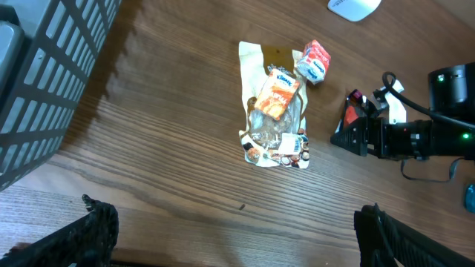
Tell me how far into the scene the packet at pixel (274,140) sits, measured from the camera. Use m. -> 0.434 metres
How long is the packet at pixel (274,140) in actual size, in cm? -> 22.4 centimetres
